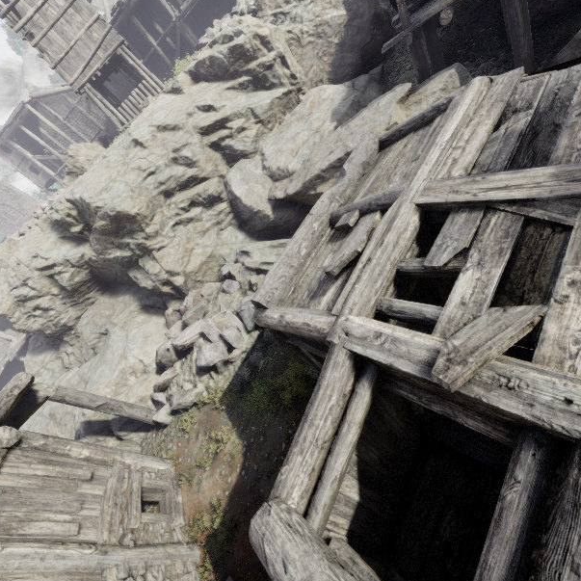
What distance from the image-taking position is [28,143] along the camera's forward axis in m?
33.4

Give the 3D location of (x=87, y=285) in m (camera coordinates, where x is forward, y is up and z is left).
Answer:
(14.30, 0.23, 9.45)

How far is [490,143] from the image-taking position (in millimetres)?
4037

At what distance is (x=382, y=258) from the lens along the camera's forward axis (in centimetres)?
386

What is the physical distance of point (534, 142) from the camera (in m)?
3.62

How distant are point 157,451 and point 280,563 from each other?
8737mm

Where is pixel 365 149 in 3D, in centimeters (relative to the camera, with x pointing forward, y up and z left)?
(638, 292, -156)

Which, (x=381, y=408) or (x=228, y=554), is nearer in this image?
(x=381, y=408)

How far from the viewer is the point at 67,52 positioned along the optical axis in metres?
15.7

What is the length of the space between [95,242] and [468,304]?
13.8 m

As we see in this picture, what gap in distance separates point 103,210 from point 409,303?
11978 millimetres

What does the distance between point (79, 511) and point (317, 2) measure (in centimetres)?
1949

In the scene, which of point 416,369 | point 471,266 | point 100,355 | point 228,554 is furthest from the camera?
point 100,355

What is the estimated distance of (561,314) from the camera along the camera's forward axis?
243 cm

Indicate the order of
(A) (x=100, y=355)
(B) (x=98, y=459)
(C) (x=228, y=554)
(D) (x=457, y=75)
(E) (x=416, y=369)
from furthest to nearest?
1. (A) (x=100, y=355)
2. (D) (x=457, y=75)
3. (B) (x=98, y=459)
4. (C) (x=228, y=554)
5. (E) (x=416, y=369)

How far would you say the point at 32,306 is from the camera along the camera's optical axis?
14136 millimetres

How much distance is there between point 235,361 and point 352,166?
254 inches

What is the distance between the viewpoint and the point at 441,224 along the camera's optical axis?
3953 mm

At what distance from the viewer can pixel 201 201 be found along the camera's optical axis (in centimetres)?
1248

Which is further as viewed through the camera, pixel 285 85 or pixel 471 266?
pixel 285 85

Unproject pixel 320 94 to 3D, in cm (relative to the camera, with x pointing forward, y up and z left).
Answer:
(1426, 911, -139)

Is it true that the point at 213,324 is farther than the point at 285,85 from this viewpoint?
No

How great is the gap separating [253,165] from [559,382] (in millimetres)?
12313
